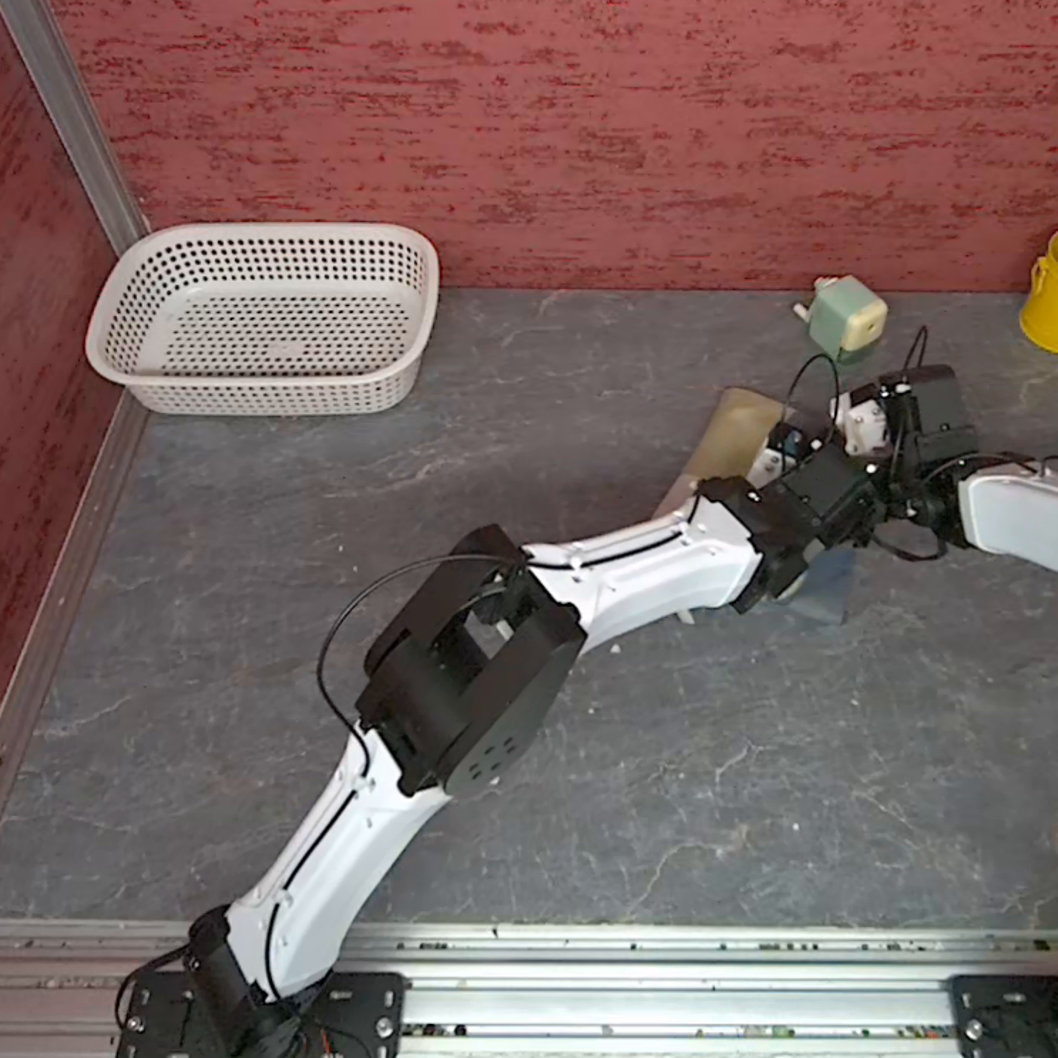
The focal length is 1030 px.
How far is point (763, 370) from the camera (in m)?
1.163
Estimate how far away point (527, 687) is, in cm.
54.5
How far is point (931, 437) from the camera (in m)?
0.815
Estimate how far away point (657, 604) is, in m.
0.642
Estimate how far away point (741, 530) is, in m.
0.698
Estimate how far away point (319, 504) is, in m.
1.050
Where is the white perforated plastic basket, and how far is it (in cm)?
(318, 313), 121.1 cm
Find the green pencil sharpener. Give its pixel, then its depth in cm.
(843, 318), 112.6 cm
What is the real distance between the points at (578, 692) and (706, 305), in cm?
51.1
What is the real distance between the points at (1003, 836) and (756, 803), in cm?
20.4
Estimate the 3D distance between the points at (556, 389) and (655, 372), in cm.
11.4
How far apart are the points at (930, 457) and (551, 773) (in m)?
0.412
